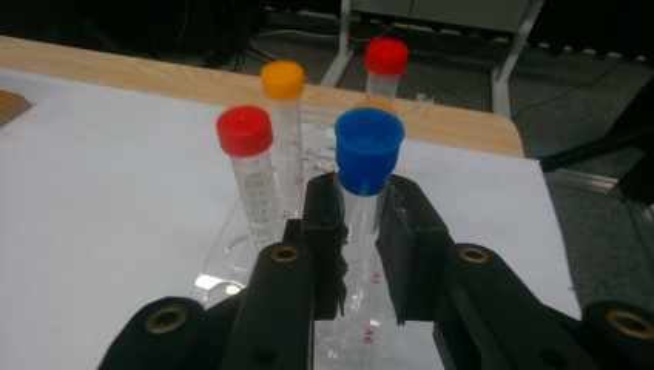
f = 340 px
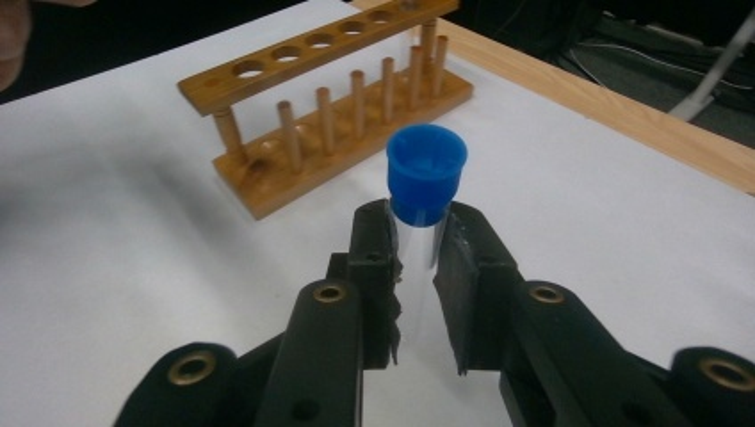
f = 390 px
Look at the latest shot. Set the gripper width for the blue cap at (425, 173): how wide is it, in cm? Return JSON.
{"value_cm": 1.2}

